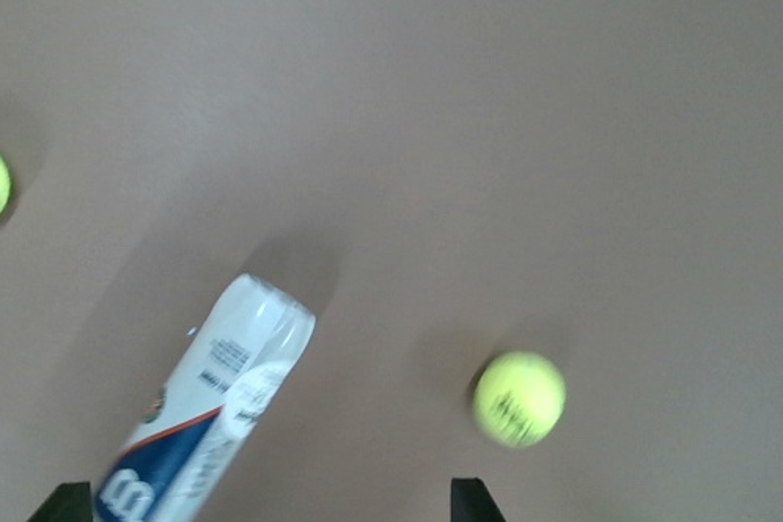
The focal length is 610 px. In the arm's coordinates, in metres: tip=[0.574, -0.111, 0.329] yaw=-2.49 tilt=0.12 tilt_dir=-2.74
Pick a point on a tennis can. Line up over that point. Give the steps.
Tennis can: pixel (206, 422)
Spot straight below the gripper: (247, 296)
Gap right in the picture: about -0.033 m
Gap up in the picture: about -0.087 m
Picture right, in the arm's axes = (cos(yaw), sin(yaw)) = (cos(-2.49), sin(-2.49)) = (-0.795, -0.606)
Picture up, in the arm's axes = (-sin(yaw), cos(yaw)) = (0.606, -0.795)
Move = gap right * picture right + gap up * picture up = -0.033 * (-0.795, -0.606) + (-0.087) * (0.606, -0.795) = (-0.026, 0.089) m
Target = tip + move = (0.574, -0.111) + (-0.026, 0.089) = (0.548, -0.022) m
Length of the move = sqrt((-0.026)^2 + 0.089^2) = 0.093 m
Lined up before the move (within 0.02 m)? 0.093 >= 0.02, so no
